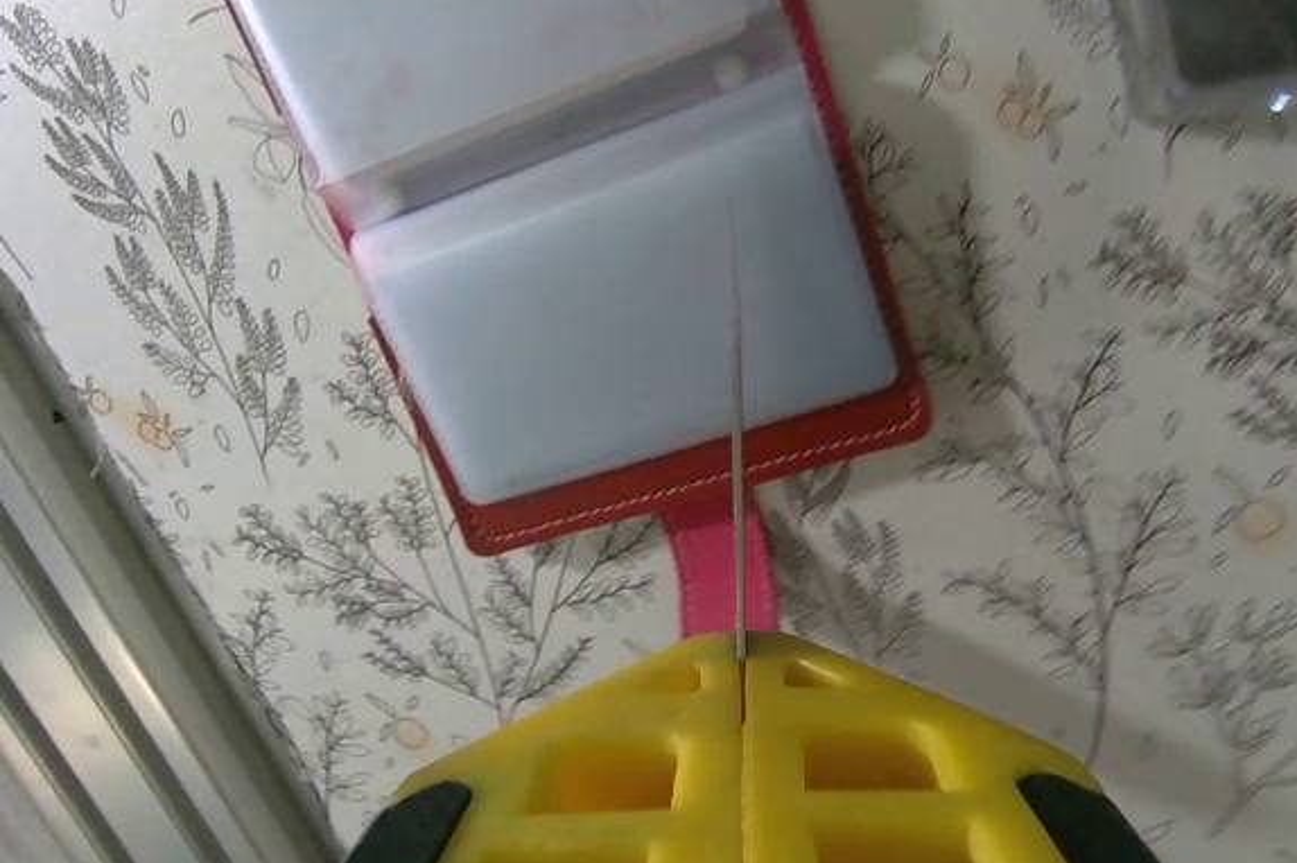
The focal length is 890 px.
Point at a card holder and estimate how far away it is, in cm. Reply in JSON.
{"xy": [525, 14], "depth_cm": 15.7}
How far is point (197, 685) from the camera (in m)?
0.227
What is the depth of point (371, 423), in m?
0.197
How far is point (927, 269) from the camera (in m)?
0.171
